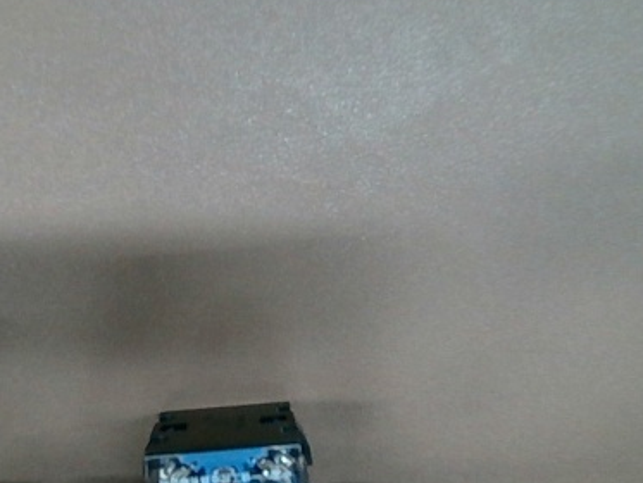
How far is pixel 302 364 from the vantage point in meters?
0.159

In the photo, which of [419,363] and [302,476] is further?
[419,363]

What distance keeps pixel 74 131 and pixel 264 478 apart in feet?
0.287

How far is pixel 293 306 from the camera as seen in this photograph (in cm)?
15.8

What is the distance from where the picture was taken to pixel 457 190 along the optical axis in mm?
161

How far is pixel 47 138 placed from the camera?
14.7 cm

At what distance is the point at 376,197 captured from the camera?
6.24 inches

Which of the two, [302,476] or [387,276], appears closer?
[302,476]

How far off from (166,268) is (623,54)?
11.6cm

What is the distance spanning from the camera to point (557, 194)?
0.164 m

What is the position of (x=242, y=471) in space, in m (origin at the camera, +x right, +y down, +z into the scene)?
(-0.017, 0.048, 0.136)

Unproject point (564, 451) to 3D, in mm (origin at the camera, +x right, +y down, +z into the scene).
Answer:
(60, 52, 170)

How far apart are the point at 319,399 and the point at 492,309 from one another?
0.152ft

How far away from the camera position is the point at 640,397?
171 mm

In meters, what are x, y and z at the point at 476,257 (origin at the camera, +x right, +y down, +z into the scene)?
(0.036, 0.004, 0.163)

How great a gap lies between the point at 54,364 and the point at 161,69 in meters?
0.073

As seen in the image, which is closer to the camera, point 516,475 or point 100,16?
point 100,16

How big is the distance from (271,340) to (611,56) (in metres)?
0.102

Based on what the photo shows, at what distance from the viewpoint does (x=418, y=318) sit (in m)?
0.162

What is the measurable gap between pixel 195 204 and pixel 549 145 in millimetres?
83

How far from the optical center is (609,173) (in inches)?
6.53
